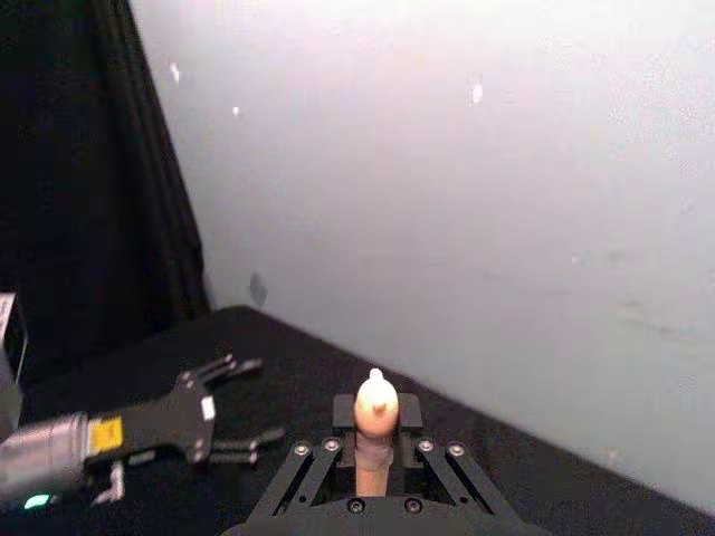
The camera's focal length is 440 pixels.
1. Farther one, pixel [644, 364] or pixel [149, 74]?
Pixel [149, 74].
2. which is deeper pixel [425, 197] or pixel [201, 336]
Pixel [201, 336].
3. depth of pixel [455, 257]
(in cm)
48.8cm.
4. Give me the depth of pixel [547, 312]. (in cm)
42.9cm.
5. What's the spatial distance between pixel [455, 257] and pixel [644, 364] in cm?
20.2cm.
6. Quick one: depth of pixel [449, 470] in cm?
12.3cm.
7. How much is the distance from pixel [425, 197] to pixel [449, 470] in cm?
39.5cm.
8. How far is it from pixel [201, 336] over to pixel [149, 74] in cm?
53.0cm.
